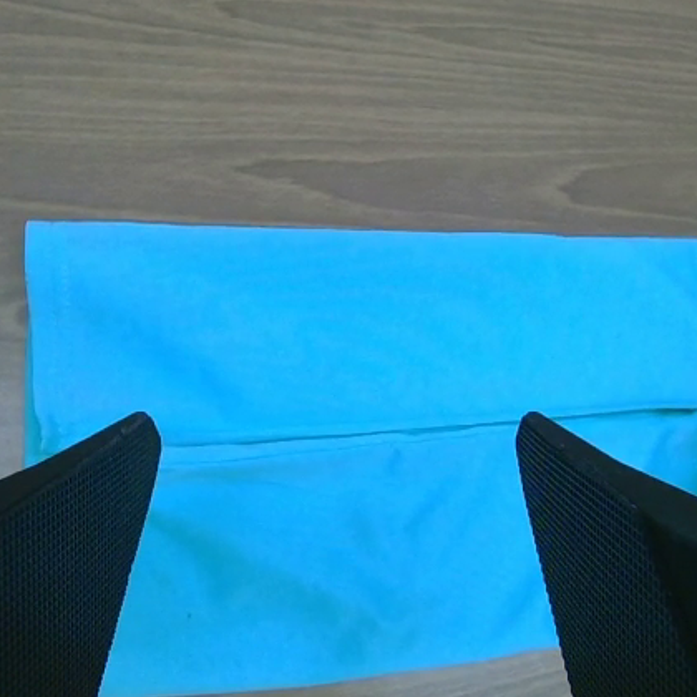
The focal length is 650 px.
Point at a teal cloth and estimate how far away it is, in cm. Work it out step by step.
Location: (336, 380)
Edge pixels: (457, 234), (457, 661)
Size in pixels = 661 - 234 = 427 px
Real size ≈ 21.9 cm
Depth = focal length × real size / size in pixels = 650 × 21.9 / 427 = 33.3 cm
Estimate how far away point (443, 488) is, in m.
0.330
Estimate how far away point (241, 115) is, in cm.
34.1
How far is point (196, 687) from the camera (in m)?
0.282
